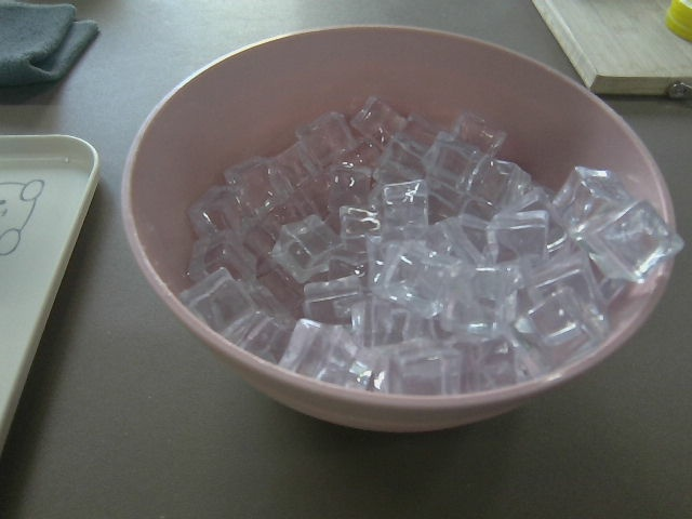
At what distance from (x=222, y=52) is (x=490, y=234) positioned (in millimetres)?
310

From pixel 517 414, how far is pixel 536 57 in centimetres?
31.9

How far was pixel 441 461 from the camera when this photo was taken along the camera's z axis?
214 mm

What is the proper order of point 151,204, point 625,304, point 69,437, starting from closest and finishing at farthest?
point 625,304, point 151,204, point 69,437

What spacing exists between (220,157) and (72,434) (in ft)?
0.453

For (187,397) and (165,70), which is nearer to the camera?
(187,397)

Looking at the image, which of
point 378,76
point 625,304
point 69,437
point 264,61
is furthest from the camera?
point 378,76

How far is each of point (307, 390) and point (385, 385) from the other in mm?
31

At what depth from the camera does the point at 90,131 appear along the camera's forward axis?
0.343 meters

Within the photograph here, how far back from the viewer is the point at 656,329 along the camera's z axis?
10.21 inches

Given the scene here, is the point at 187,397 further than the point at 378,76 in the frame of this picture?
No

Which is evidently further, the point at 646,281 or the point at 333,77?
the point at 333,77

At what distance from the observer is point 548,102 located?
23.7 cm

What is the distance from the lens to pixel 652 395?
0.775 feet

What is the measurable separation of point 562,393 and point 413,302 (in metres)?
0.104

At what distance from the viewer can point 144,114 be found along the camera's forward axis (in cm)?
35.8

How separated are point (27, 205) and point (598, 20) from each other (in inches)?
18.27

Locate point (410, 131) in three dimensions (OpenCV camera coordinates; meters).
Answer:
(0.033, -0.068, 0.260)

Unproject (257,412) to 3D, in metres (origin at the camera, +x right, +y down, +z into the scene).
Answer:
(-0.040, 0.067, 0.225)

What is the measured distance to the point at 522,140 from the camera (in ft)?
0.820

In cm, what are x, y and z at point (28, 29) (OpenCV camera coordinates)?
(-25.8, -18.9, 40.5)

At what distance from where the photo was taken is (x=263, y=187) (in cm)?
24.3

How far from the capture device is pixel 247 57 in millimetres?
232
